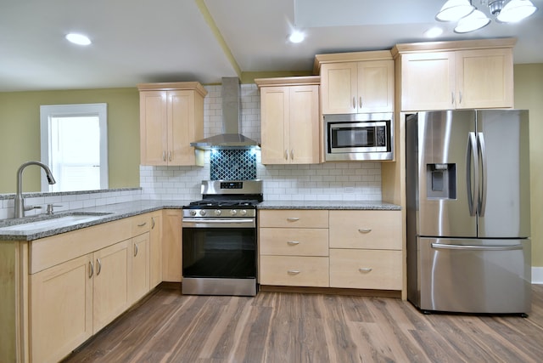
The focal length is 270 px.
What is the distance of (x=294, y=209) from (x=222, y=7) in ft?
6.16

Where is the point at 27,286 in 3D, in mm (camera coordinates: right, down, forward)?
(-1249, 534, 1365)

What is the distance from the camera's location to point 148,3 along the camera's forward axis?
189 cm

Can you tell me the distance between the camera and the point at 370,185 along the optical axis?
3236 millimetres

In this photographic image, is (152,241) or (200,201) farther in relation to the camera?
(200,201)

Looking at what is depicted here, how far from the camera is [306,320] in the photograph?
2.22m

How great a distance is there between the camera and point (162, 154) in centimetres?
319

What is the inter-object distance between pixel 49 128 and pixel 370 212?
4353 millimetres

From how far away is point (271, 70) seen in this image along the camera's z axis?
334 centimetres

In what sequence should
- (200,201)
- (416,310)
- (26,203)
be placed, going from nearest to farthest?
(26,203), (416,310), (200,201)

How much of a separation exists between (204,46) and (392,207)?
2.37 metres

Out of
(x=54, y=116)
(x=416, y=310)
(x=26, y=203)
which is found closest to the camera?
(x=26, y=203)

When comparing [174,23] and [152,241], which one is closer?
[174,23]

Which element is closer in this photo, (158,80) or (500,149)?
(500,149)

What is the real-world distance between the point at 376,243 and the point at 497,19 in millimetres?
1938

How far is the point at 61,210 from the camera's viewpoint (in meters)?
2.30

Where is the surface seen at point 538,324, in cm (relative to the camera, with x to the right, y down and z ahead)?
(217, 116, 217)

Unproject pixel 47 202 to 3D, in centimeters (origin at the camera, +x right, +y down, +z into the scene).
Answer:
(-183, 17, 218)

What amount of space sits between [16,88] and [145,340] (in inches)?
157

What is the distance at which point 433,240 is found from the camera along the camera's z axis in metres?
2.36

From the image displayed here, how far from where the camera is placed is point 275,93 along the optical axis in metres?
3.02

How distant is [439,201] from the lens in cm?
235

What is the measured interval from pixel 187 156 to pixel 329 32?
2009 mm
